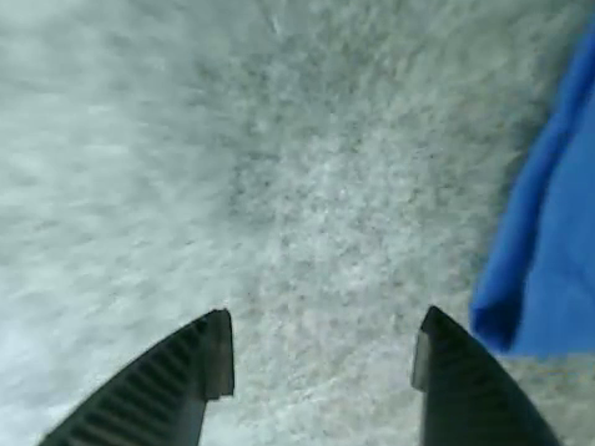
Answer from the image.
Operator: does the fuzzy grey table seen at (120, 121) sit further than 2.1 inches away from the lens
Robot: yes
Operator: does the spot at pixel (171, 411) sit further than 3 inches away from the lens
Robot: yes
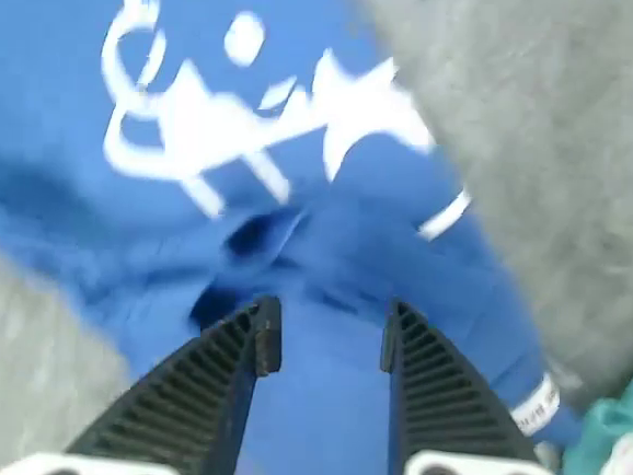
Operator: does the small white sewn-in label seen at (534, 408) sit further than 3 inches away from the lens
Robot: yes
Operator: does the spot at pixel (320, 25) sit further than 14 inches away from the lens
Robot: no
